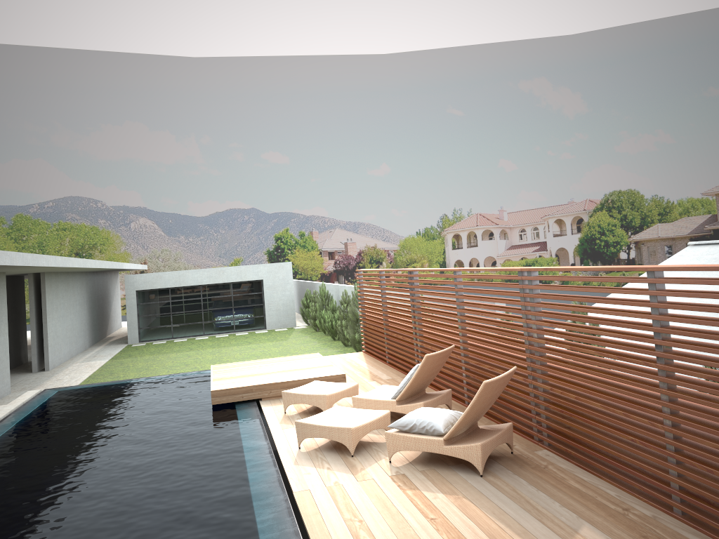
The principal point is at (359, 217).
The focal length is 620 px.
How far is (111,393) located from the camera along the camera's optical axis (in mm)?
10767

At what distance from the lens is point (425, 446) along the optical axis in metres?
5.68

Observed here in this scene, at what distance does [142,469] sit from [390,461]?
2581mm

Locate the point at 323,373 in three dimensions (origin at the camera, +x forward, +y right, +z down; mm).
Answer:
(9654, -563, 2422)

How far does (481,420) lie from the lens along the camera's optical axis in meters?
7.12

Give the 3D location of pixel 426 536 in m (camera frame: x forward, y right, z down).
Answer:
(4.32, 0.47, 2.22)

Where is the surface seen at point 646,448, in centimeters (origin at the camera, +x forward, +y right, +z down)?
(467, 216, 174)

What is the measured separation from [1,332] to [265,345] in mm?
8160

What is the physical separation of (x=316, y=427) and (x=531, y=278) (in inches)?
106

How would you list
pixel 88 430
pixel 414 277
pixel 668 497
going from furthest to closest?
pixel 414 277 > pixel 88 430 > pixel 668 497

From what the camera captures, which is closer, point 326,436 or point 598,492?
point 598,492

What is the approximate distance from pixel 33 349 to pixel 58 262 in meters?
5.86

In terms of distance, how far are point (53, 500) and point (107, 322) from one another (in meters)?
25.5

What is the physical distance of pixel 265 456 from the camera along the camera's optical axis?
6.46 m

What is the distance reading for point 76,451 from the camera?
7239mm

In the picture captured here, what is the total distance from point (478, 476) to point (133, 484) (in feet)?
10.7

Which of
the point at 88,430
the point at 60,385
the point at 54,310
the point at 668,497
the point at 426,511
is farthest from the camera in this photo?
the point at 54,310

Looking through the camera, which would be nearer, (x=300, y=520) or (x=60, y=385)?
(x=300, y=520)

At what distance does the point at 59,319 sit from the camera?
20.3 metres

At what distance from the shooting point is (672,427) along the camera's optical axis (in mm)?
4280

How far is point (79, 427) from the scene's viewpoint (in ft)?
27.6

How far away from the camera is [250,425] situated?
7.78 metres
